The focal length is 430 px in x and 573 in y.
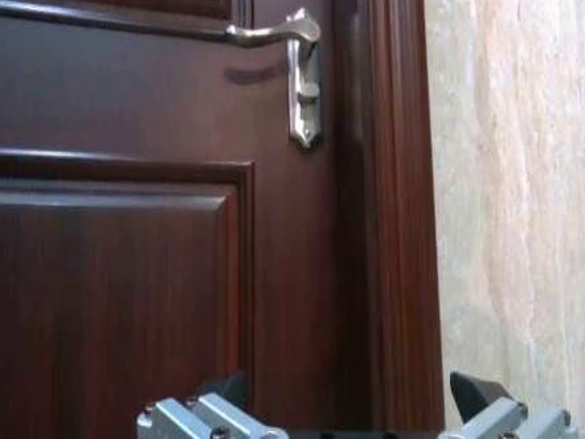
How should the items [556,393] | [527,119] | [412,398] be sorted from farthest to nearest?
[527,119] > [556,393] > [412,398]

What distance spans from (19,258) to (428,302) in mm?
463

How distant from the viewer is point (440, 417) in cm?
44.5

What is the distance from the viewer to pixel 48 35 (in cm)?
55.6

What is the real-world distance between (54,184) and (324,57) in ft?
1.18

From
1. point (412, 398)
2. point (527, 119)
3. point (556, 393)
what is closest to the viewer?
point (412, 398)

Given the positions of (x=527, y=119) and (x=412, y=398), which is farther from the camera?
(x=527, y=119)

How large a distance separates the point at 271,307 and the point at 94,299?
208 millimetres

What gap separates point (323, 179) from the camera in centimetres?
58.4

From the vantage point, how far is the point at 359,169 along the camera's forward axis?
52.9 centimetres

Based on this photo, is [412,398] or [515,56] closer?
[412,398]

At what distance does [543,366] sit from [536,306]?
0.06 meters

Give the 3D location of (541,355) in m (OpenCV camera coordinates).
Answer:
(0.305, 0.123, 0.495)

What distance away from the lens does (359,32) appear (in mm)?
545

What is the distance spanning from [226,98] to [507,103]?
36.5 cm

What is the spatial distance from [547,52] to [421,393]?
1.277ft

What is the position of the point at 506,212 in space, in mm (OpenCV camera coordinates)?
(267, -7, 516)

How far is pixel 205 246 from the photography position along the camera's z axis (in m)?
0.55

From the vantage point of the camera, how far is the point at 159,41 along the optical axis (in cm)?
57.8

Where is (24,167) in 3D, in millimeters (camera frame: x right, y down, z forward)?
(-309, -45, 530)

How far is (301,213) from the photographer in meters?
0.57

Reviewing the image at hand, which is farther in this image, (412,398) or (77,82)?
(77,82)

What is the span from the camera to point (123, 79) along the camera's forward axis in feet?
1.85
